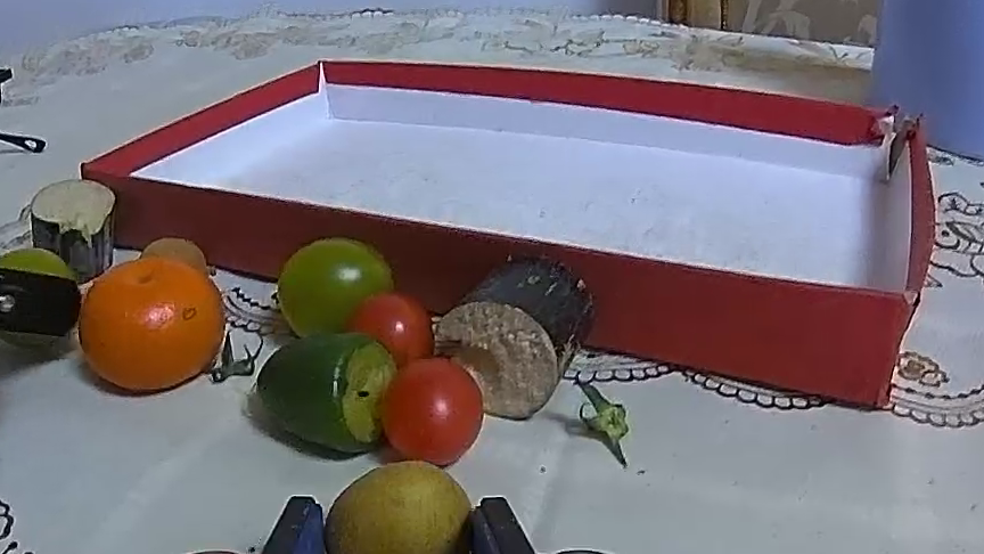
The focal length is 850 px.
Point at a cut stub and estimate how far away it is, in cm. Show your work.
Location: (516, 330)
Edge pixels: (478, 285), (562, 377)
Apparent size = √((562 - 478)² + (377 - 285)²) = 125 px
True size ≈ 3.2 cm
Depth = focal length · true size / apparent size = 850 · 3.2 / 125 = 21.8 cm
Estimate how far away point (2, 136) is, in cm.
49.3
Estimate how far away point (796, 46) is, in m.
0.626
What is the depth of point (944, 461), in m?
0.188
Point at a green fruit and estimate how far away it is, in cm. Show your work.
Location: (320, 385)
Edge pixels: (309, 442), (335, 333)
Apparent size = √((335 - 309)² + (442 - 333)²) = 112 px
True size ≈ 2.8 cm
Depth = focal length · true size / apparent size = 850 · 2.8 / 112 = 21.2 cm
